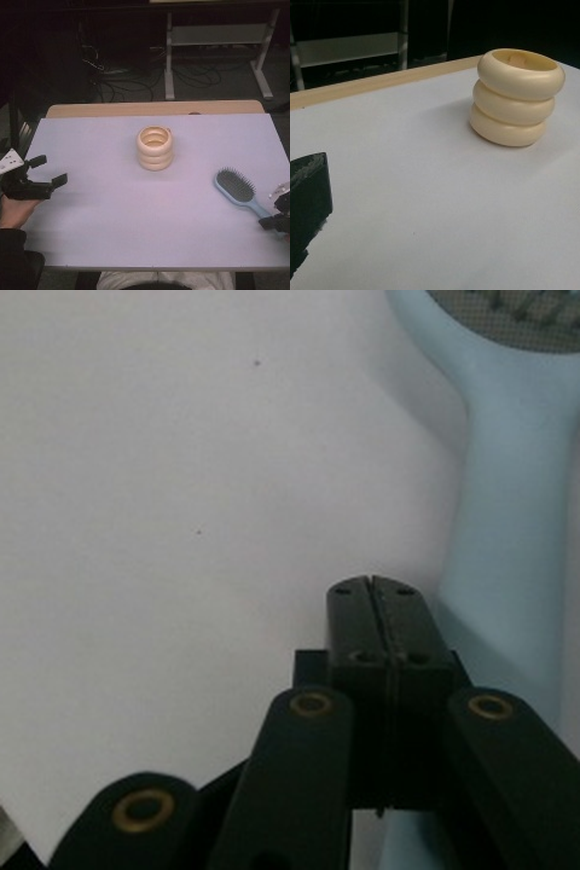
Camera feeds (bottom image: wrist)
1. point x=218, y=711 further from lens than the handle located at x=516, y=569
(yes/no)
yes
2. Guess how far point x=436, y=690 is from the lens. [metres]
around 0.072 m
3. How far apart are point x=117, y=607 and the handle located at x=516, y=569 in real space, point to point? [metres]
around 0.094 m
4. Measure the straight-line distance from point x=436, y=690 to point x=88, y=498. [metres]
around 0.106 m
